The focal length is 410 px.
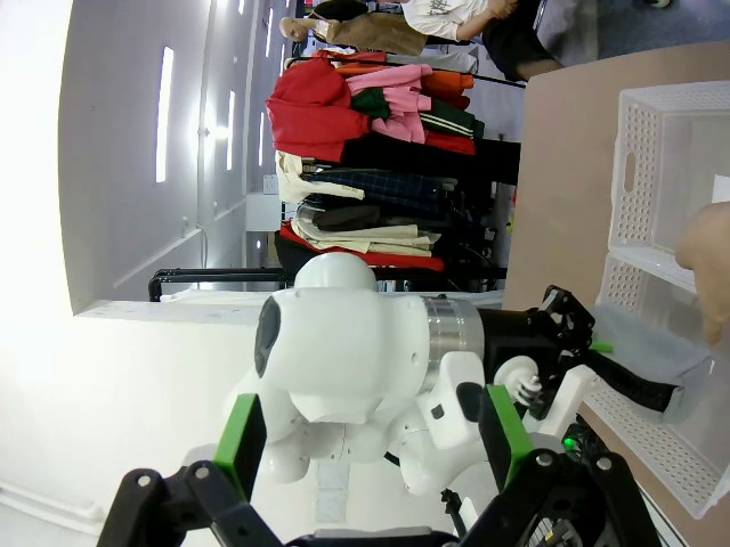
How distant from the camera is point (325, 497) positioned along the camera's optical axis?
2.023 m

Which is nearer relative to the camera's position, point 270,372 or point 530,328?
point 270,372

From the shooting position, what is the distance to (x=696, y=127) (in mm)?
364

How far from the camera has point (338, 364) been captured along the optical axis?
29.5 centimetres

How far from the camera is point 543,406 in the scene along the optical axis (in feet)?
0.888

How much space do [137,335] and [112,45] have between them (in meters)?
1.610

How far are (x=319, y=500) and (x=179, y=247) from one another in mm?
2200

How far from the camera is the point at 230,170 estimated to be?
4.441 m

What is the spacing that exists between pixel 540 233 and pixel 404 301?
574mm

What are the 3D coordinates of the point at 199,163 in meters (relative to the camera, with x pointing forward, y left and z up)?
(3.421, 1.504, 1.059)

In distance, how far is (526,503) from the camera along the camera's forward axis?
0.266 feet

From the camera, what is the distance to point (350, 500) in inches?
80.18

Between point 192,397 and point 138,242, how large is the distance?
1.163 meters

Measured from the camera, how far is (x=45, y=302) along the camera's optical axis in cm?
164.5

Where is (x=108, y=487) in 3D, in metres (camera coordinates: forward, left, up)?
(1.975, 1.584, -1.268)

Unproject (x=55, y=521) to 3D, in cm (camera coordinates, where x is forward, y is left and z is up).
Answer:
(196.9, 222.0, -171.5)

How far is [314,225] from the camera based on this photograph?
183.9cm

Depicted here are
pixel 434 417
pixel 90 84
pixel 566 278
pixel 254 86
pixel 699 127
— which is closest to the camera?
pixel 434 417

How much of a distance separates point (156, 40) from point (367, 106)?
185.0 cm

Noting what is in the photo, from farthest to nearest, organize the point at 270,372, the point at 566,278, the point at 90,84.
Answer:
the point at 90,84 → the point at 566,278 → the point at 270,372

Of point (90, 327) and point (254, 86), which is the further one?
point (254, 86)

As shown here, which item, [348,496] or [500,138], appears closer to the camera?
[348,496]

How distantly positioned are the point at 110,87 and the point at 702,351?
2.581 meters
